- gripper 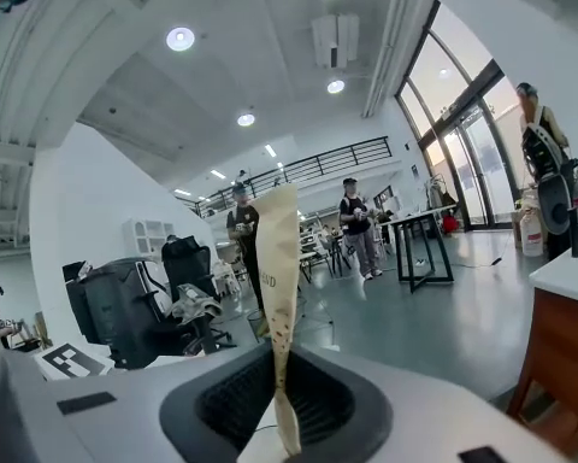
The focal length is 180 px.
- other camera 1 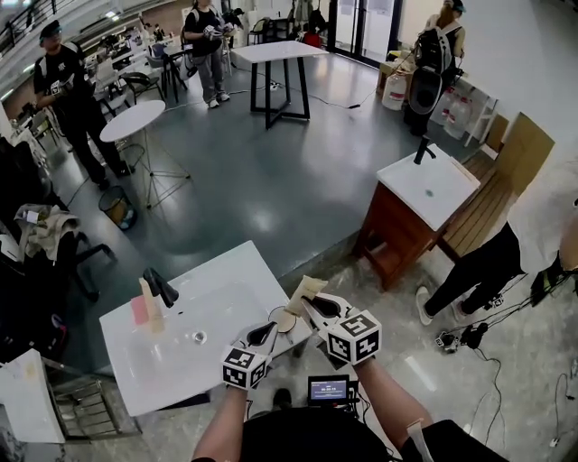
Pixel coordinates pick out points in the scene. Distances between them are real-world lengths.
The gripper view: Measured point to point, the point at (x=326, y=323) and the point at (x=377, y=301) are sixty-one centimetres apart.
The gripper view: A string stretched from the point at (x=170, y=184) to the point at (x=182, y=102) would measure three hundred forty-four centimetres.
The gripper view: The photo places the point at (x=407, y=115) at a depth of four hundred forty-six centimetres.
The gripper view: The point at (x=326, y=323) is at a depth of one hundred fifty-four centimetres.
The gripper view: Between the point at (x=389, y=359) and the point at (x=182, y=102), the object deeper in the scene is the point at (x=182, y=102).
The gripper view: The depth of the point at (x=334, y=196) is six hundred fourteen centimetres.
